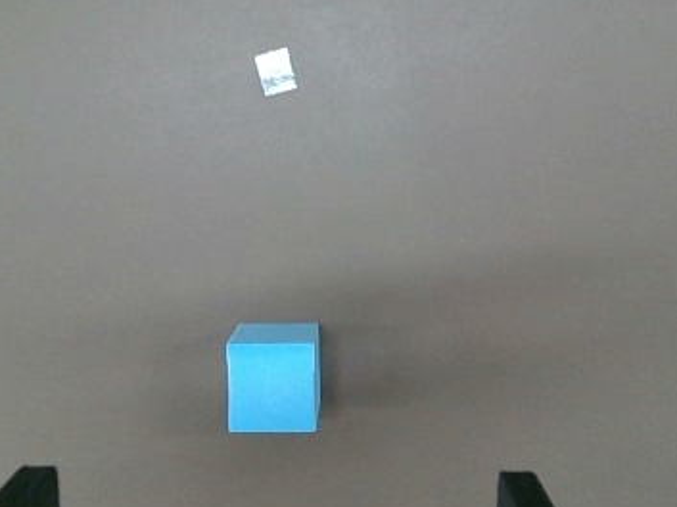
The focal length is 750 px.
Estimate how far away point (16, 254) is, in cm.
55.2
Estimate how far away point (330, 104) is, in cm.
54.0
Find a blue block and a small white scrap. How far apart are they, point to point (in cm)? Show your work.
Blue block: pixel (271, 377), depth ≈ 49.6 cm
Small white scrap: pixel (271, 72), depth ≈ 53.8 cm
Offset across the image ≈ 21.1 cm
Depth offset = 53.8 − 49.6 = 4.2 cm
Straight-line distance = √(offset across the image² + depth offset²) = √(21.1² + 4.2²) = 21.5 cm
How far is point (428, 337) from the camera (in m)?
0.554
